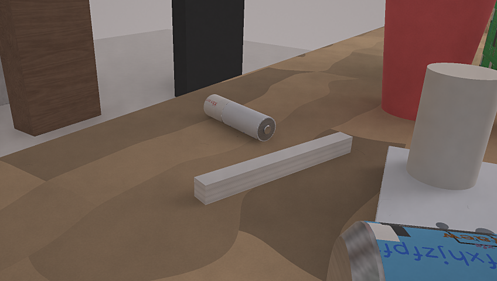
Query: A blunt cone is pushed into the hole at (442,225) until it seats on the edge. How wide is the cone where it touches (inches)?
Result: 0.2 inches
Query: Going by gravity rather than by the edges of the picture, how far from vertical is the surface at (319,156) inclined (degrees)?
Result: 0 degrees
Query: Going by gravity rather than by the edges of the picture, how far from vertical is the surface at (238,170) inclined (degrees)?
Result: 89 degrees
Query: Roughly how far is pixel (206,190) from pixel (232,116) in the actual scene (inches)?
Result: 4.1 inches
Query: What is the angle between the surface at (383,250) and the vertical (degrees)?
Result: 87 degrees
